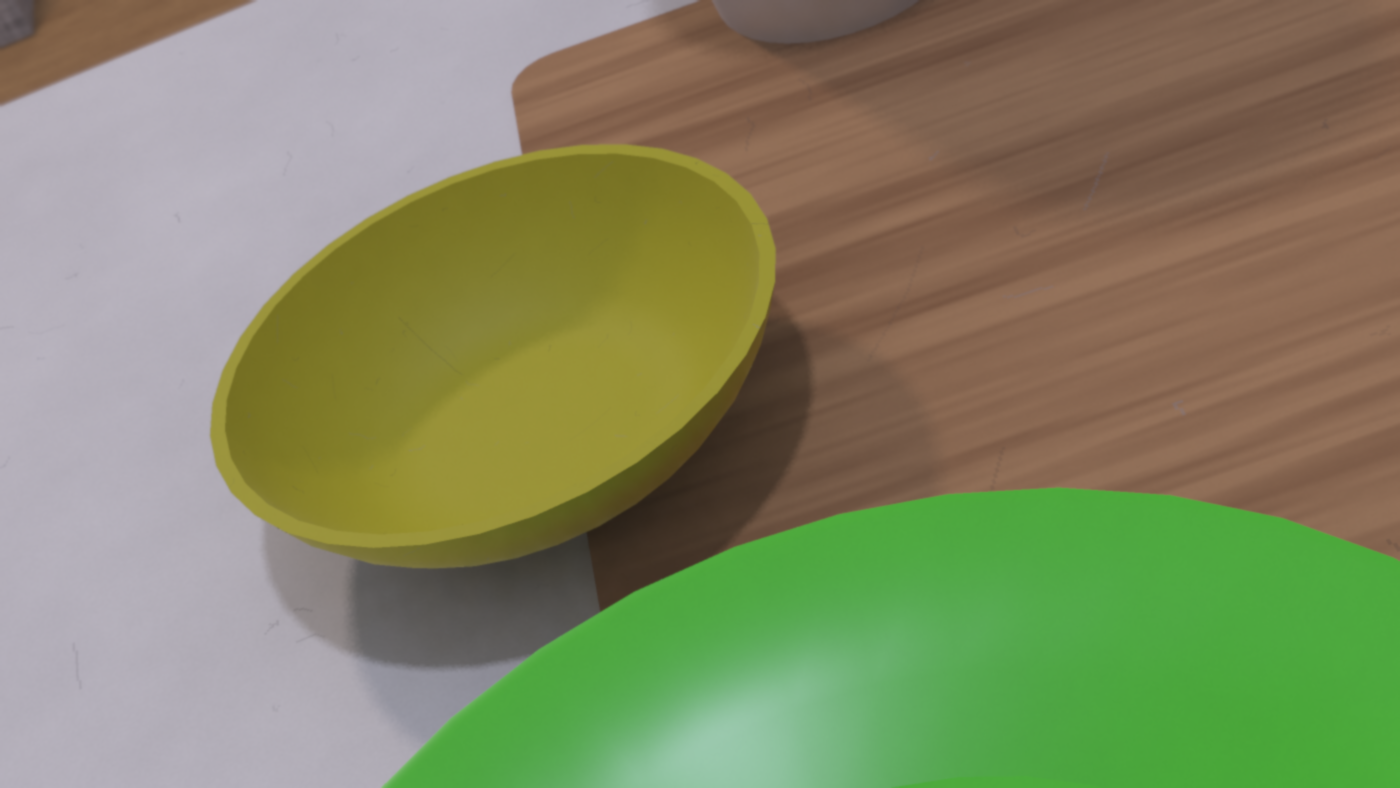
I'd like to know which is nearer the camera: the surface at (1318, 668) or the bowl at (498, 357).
the surface at (1318, 668)
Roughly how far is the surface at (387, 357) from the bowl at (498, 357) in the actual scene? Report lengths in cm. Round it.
2 centimeters
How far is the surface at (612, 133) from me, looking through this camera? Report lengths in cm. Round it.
49 centimeters
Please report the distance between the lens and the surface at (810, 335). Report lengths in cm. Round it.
41 centimeters
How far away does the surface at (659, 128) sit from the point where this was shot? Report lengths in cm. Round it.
48 centimeters
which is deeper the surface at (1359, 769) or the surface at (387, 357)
the surface at (387, 357)
